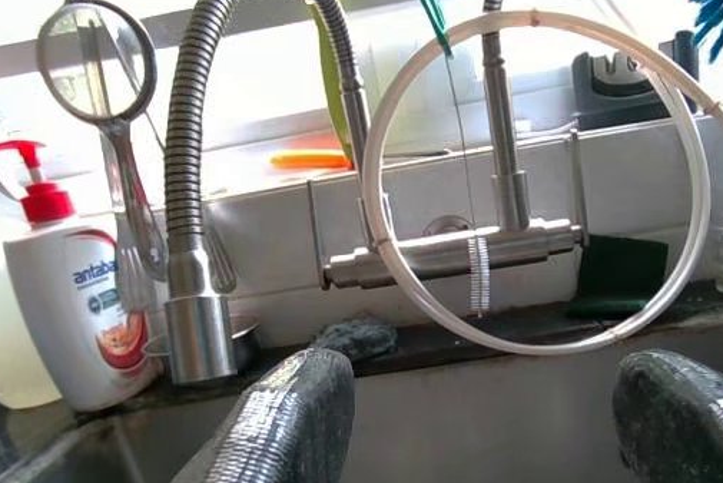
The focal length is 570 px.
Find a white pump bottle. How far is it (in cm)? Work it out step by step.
Pixel: (83, 311)
Endpoints: (13, 141), (117, 402)
Size in the image = sqrt((117 - 13)**2 + (402 - 141)**2) = 281 px
True size ~ 19.8 cm
Distance = focal length * true size / size in the image = 570 * 19.8 / 281 = 40.2 cm
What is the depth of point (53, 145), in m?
0.425
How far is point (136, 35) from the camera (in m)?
0.401
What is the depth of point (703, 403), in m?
0.074
